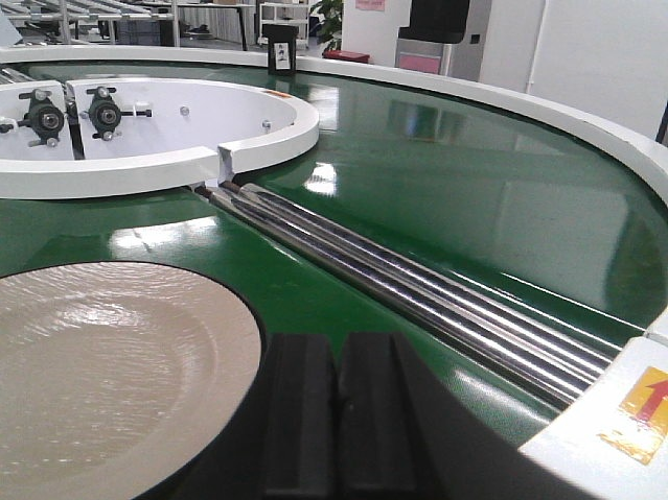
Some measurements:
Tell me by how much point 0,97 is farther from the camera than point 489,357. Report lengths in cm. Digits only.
50.7
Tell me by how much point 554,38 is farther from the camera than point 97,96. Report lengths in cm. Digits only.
210.8
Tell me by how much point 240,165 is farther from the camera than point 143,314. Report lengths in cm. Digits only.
33.8
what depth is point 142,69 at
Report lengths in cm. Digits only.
139.9
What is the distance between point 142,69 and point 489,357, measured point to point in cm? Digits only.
132.1
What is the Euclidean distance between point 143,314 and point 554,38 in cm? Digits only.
341.2
